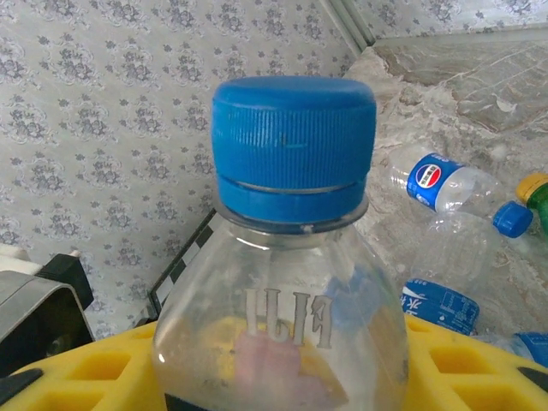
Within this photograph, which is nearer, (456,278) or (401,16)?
(456,278)

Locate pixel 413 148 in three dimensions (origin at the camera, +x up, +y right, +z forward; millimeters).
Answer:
(67, 161, 389)

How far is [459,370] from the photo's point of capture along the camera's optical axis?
71 mm

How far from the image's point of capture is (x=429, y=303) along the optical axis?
279 millimetres

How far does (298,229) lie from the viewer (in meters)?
0.064

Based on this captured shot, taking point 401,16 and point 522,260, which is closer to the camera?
point 522,260

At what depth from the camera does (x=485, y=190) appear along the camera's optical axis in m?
0.316

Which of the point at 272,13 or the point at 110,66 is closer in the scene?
the point at 110,66

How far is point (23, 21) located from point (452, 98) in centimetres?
59.7

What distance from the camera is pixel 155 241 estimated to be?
0.653m

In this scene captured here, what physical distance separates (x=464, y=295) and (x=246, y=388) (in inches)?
10.84

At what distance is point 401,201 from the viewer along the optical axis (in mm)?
427

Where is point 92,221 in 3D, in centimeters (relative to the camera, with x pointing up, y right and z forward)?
(-2.7, -32.1, 58.6)

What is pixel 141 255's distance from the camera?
64.9cm

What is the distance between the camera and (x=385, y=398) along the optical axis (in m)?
0.062

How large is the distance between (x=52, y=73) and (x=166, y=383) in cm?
56.9

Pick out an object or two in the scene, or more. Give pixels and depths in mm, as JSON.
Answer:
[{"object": "blue-capped bottle", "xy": [293, 154], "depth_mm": 58}]

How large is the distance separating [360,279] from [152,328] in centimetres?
5.2
